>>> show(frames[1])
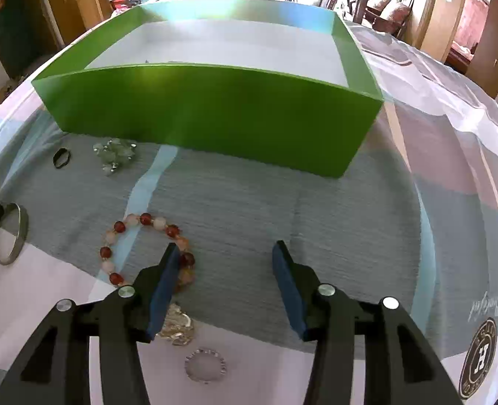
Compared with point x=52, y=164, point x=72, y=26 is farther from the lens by one hundred sixty-four centimetres.
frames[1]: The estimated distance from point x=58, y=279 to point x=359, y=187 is twenty-two centimetres.
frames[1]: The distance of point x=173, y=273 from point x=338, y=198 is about eleven centimetres.
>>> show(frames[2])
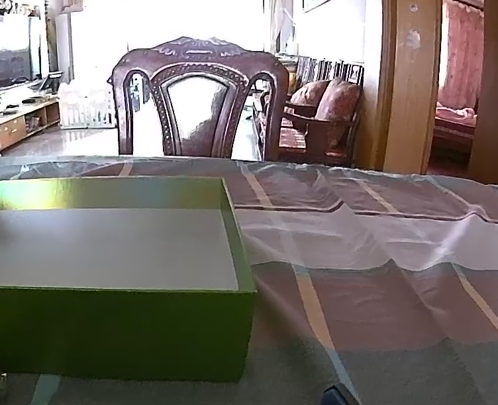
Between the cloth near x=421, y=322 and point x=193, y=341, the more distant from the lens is the cloth near x=421, y=322.
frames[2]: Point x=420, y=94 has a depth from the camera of two hundred six centimetres.
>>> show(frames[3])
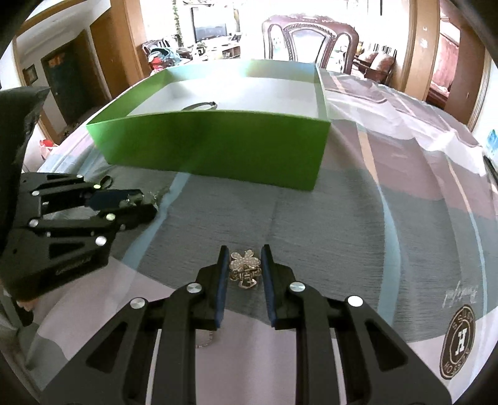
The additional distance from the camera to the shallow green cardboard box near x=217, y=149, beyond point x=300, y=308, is nine centimetres.
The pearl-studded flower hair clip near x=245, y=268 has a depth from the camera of twelve centimetres.
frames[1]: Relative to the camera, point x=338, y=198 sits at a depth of fifteen centimetres.
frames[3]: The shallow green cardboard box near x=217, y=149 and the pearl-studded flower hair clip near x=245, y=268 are ten centimetres apart.
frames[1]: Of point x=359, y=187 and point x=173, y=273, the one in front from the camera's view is point x=173, y=273.
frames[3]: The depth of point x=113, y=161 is twenty-one centimetres.
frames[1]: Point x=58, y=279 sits eleven centimetres from the camera.
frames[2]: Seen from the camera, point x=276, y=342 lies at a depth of twenty-nine centimetres.
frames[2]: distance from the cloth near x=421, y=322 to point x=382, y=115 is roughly one hundred ninety-nine centimetres
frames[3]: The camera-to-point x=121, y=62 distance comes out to two hundred seven centimetres.
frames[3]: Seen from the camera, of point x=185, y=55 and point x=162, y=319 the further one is point x=185, y=55.
